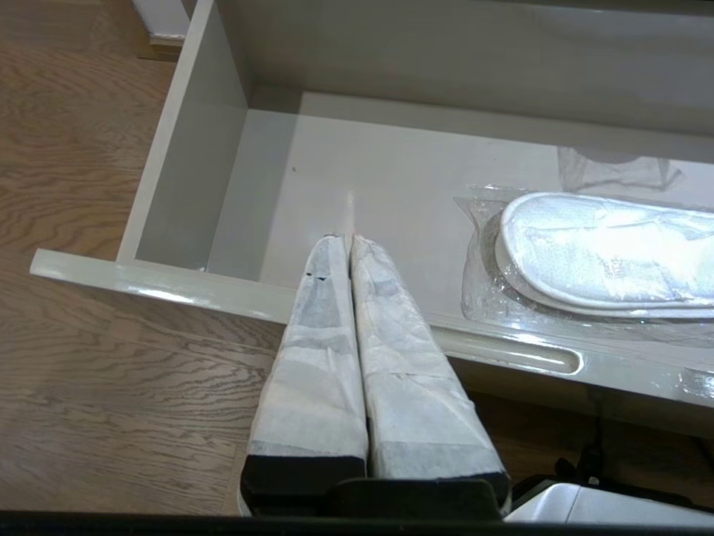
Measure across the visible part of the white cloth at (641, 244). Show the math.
True span ≈ 11.2 cm
Endpoints: (633, 315), (646, 204)
Apparent span = √((646 - 633)² + (315 - 204)²) = 112 px
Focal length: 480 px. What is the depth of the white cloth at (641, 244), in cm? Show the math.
Depth = focal length · true span / apparent span = 480 · 11.2 / 112 = 48.0 cm
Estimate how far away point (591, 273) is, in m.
0.452
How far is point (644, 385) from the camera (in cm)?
31.1
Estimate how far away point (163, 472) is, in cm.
86.1
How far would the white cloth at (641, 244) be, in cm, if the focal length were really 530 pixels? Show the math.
Depth = focal length · true span / apparent span = 530 · 11.2 / 112 = 53.0 cm
